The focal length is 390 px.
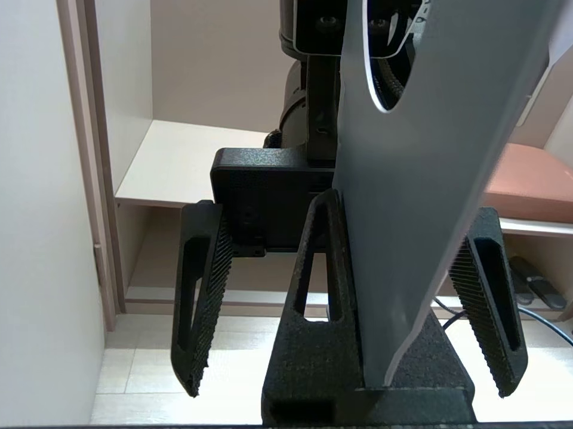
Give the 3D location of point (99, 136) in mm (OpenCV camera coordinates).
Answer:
(-409, -172, 878)

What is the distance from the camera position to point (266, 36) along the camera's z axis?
1.178 m

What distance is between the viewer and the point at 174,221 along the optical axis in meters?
1.414

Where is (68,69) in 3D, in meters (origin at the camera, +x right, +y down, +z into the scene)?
(-0.401, -0.269, 0.738)

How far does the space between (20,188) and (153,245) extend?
769 millimetres

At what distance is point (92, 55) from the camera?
791mm

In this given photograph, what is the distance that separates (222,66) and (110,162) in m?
0.515

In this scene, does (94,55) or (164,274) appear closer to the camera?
(94,55)

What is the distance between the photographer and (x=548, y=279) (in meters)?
1.452

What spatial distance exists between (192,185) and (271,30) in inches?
20.45

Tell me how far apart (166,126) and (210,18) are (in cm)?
37.6

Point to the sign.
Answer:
(431, 196)

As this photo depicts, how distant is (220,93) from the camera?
1291 mm

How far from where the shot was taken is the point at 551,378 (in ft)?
3.918

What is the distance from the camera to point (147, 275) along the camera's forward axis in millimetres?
1206

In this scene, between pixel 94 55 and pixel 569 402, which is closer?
pixel 94 55

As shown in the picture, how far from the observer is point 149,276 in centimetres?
120.8

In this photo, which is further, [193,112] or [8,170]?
[193,112]
